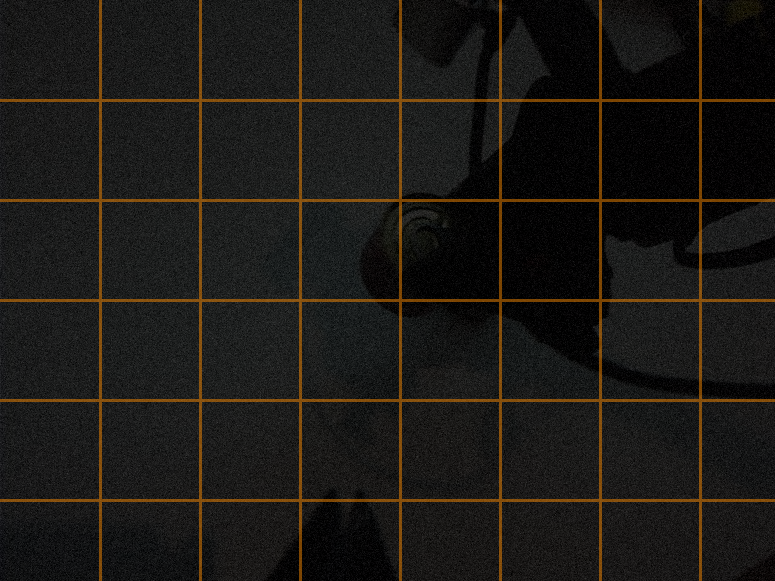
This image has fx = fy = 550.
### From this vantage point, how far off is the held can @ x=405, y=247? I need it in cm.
Close to 25.5 centimeters.

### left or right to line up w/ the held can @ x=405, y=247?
Hmm, right.

